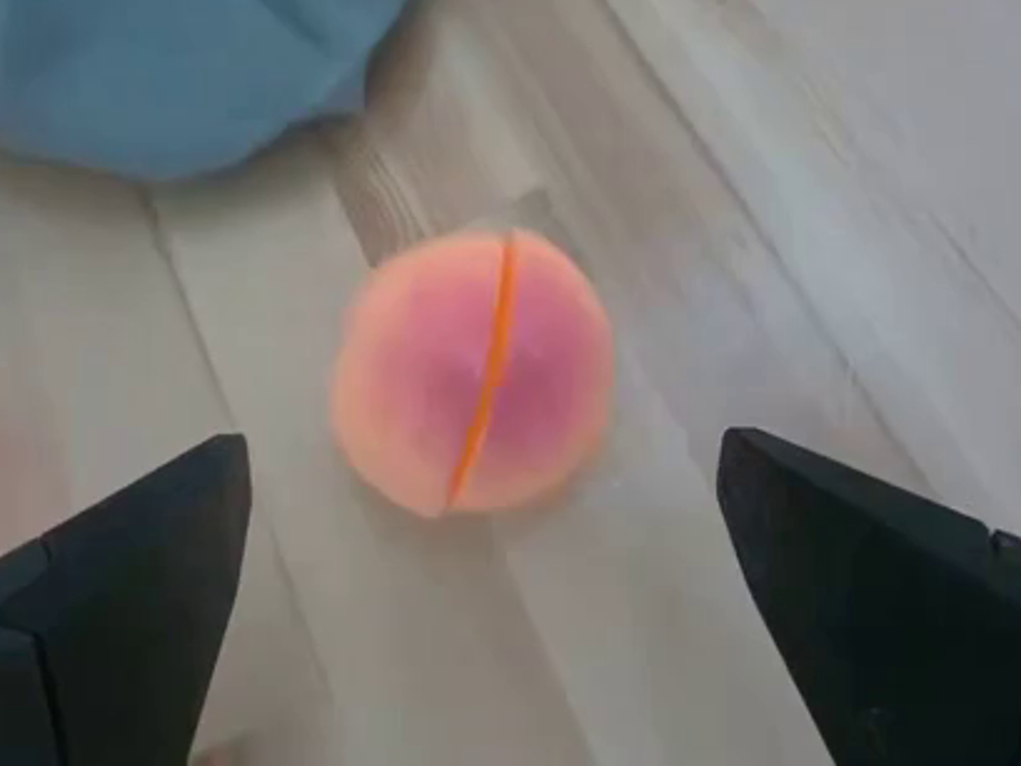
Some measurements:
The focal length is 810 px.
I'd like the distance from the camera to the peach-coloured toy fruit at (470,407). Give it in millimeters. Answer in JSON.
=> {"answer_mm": 132}
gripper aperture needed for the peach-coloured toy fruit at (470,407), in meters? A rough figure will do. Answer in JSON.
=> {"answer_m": 0.05}
